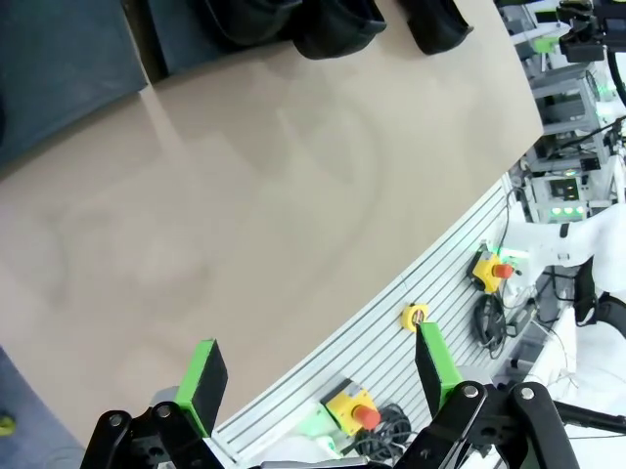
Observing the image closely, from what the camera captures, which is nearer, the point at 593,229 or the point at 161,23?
the point at 161,23

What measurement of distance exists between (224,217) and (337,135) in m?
0.194

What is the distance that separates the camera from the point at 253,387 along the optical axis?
41.4cm

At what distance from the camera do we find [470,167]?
63.3cm

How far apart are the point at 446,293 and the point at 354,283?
0.418 metres

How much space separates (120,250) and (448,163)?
53.5cm

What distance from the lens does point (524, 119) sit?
769 mm

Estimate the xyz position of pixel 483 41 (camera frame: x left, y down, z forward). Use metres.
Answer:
(-0.398, -0.469, 0.678)

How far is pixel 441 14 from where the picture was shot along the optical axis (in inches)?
18.74

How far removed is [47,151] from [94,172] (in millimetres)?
60

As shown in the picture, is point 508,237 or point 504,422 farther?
point 508,237

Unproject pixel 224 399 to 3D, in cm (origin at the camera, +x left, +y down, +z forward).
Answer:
(11.0, 19.4, 39.5)

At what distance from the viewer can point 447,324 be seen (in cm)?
81.7

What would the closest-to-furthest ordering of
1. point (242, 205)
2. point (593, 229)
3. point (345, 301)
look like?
point (242, 205), point (345, 301), point (593, 229)

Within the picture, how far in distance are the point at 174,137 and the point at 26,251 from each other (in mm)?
205

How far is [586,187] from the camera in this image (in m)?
2.236

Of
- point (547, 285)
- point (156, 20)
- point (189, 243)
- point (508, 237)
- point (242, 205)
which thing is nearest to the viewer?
point (156, 20)

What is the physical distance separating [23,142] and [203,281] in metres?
0.243

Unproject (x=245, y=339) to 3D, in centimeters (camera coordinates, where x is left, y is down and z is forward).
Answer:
(8.2, 11.9, 40.9)

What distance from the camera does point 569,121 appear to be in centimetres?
199.2

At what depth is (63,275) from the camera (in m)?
0.301

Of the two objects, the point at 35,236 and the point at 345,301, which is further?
the point at 345,301

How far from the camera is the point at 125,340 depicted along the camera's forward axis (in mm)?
336
